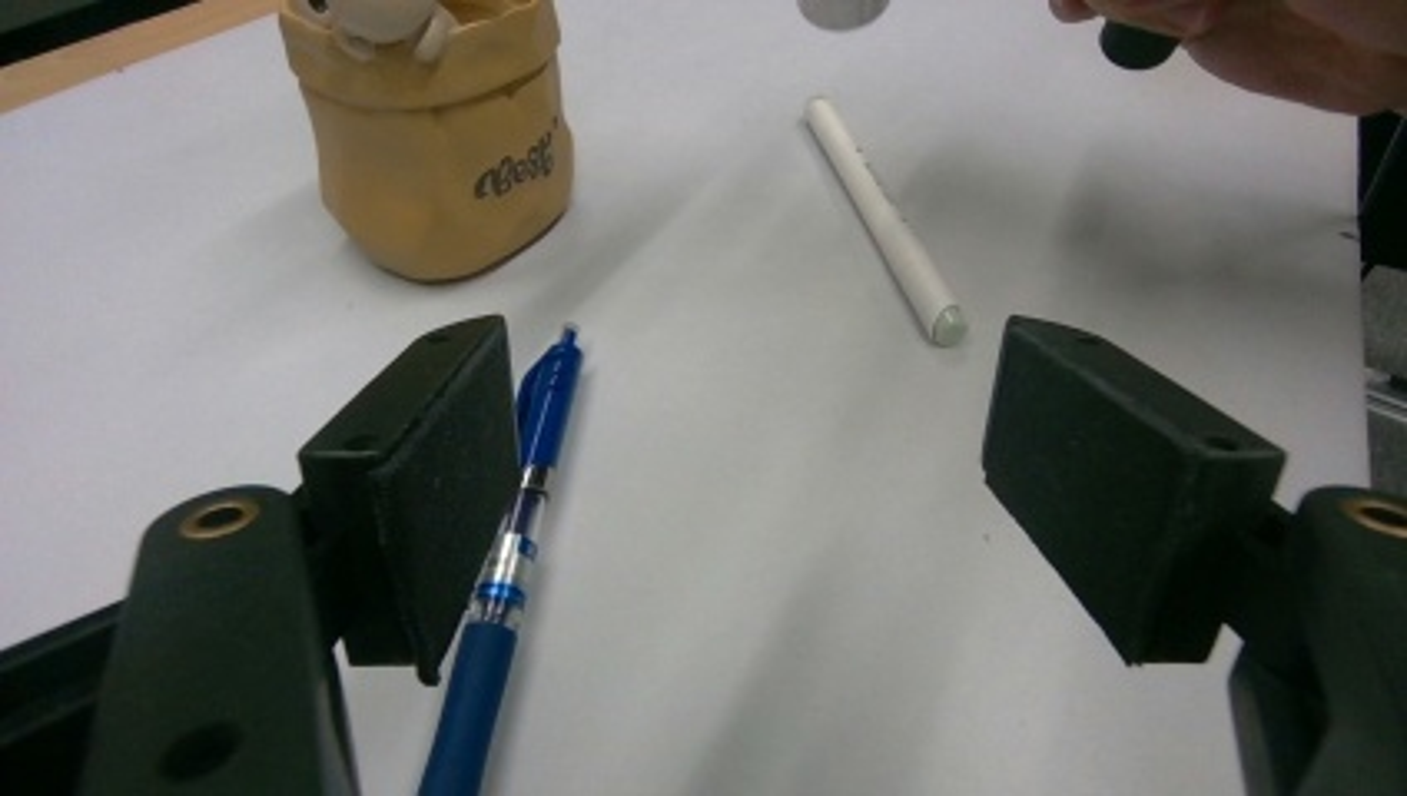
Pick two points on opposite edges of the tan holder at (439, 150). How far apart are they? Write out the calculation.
Actual size ≈ 7.7 cm
Edges: (316, 140), (569, 140)
Size in pixels = 569 − 316 = 253 px
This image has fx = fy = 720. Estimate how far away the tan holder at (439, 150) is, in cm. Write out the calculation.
Distance = focal length × actual size ÷ size in pixels = 720 × 7.7 ÷ 253 = 21.9 cm
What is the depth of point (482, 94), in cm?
20.5
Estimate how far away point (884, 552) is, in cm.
18.1
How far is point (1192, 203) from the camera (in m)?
0.287
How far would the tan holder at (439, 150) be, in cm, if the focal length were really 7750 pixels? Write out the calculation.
Distance = focal length × actual size ÷ size in pixels = 7750 × 7.7 ÷ 253 = 235.9 cm
